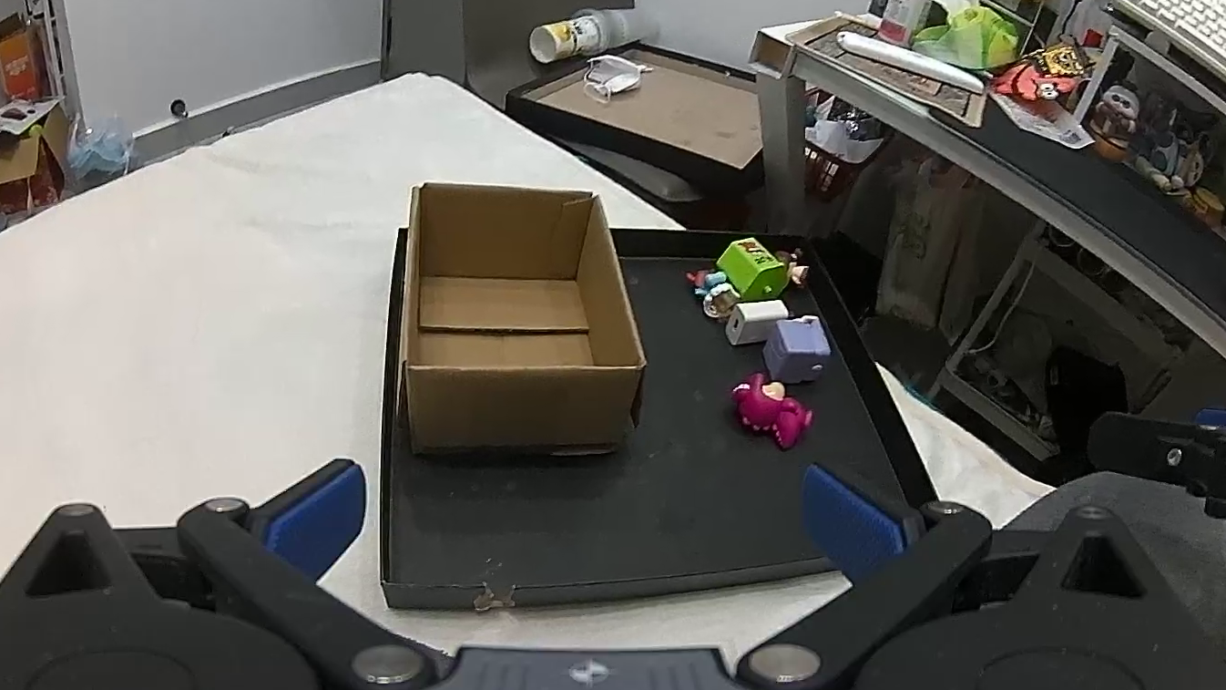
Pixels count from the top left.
**Question:** open gripper how much for the purple block at 799,351?
A) 5.6 centimeters B) 12.2 centimeters
**Answer:** A)

**Question:** Say the depth of the green block toy at 753,269.
A) 86.5 centimeters B) 58.4 centimeters C) 189.6 centimeters D) 128.1 centimeters
**Answer:** B)

**Question:** Which is nearer in depth, the purple block at 799,351 or the black tray at 697,503?
A) the black tray B) the purple block
**Answer:** A)

